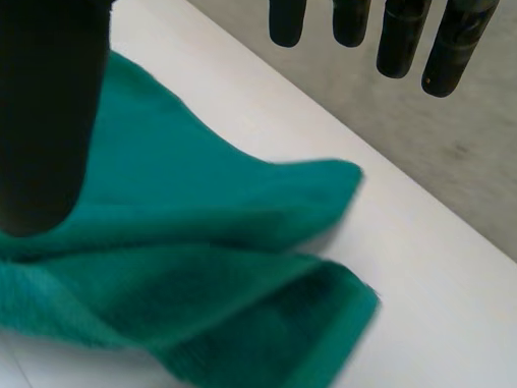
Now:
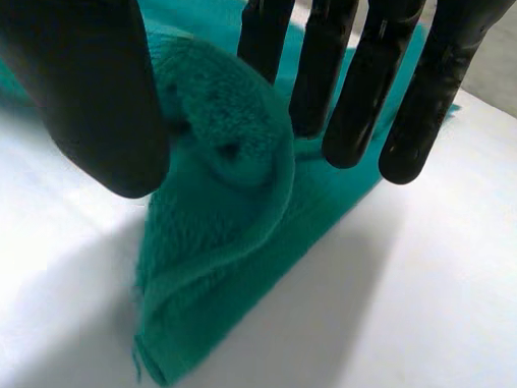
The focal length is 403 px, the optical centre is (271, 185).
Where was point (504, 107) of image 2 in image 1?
[514, 255]
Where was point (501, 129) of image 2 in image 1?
[502, 287]
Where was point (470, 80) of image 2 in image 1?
[483, 222]
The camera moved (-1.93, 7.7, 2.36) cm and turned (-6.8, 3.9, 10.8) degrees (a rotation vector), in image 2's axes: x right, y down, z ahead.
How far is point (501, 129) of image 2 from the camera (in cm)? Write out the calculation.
In image 1: (502, 287)
Lens distortion: small
Corrected for the turn = (502, 287) rotated by (6.8, -3.9, -10.8) degrees = (473, 195)
Parallax in y = 195 - 129 = 66 px
Pixels from centre = 195 - 185 = 10 px
Depth = (focal length * move down - pixels from centre * move ahead) / parallax = (403 * 7.7 - 10 * 2.36) / 66 = (3103.1 - 23.6) / 66 = 3079.5 / 66 = 46.7 cm
